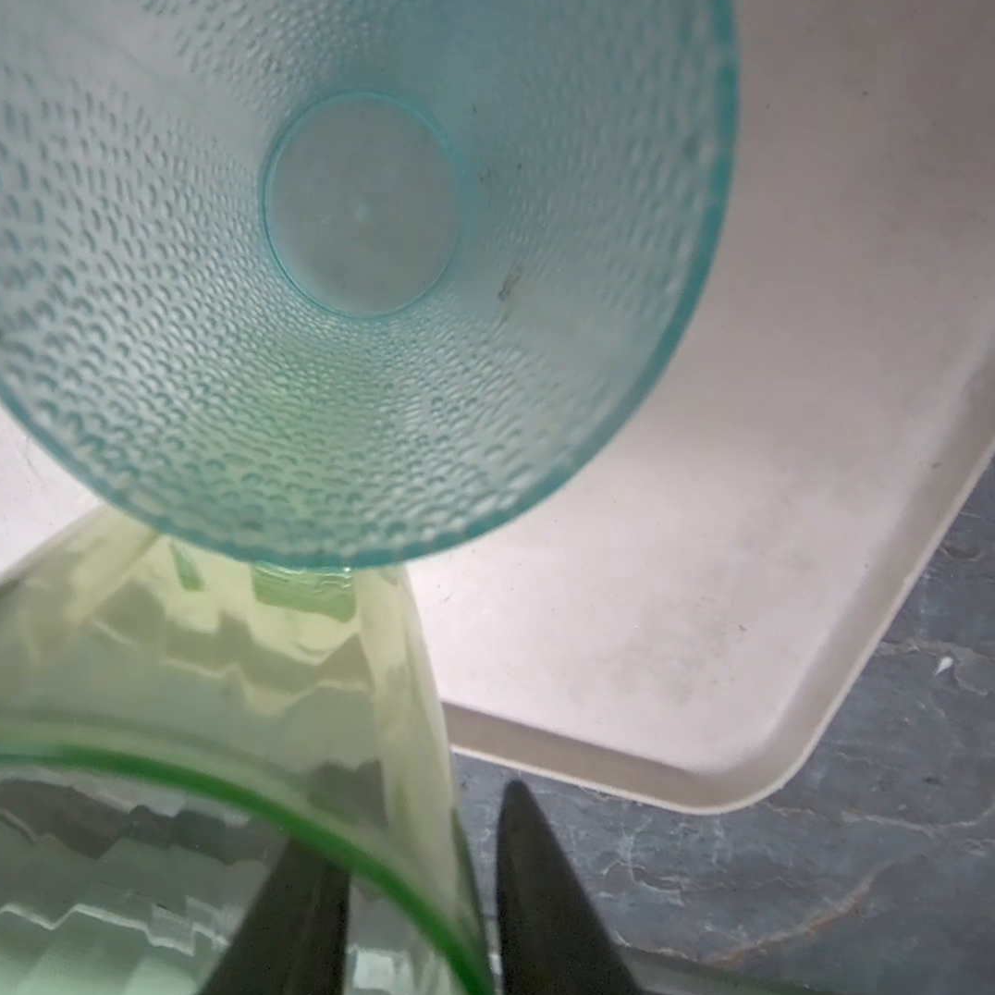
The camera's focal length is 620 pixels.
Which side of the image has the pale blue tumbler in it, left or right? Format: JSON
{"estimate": "left"}

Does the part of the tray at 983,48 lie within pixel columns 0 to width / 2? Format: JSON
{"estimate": "no"}

